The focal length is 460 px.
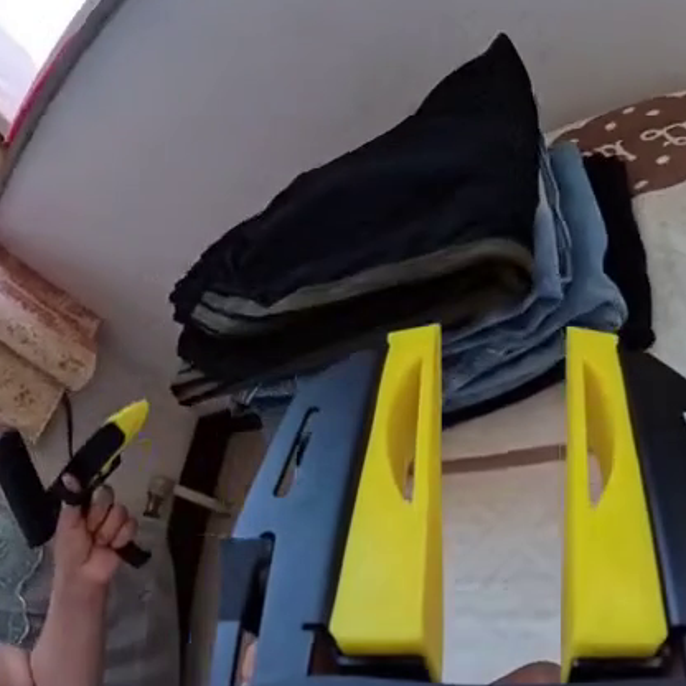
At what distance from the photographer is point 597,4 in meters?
0.42

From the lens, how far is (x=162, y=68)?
2.192 ft

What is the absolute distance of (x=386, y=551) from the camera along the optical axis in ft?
0.23

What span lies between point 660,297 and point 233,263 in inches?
13.24

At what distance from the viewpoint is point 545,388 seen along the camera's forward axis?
324 mm

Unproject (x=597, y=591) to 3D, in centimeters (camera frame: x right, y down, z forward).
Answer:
(3.6, 3.7, 5.4)

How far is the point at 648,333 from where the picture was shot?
0.906ft

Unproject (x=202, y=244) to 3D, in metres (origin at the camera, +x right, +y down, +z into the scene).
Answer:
(-0.308, -0.207, 0.994)

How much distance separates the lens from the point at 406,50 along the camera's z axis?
0.56 m

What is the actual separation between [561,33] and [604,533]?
62.6 cm

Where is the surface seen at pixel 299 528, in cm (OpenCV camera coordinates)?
(-0.9, 3.2, 7.8)

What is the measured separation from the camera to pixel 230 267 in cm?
37.2

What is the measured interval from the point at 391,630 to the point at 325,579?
0.046ft

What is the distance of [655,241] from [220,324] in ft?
1.19

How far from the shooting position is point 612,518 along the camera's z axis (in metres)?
0.06

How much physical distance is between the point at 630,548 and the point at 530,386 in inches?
11.32

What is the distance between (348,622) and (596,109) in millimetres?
672

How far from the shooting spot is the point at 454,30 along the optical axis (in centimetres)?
51.7
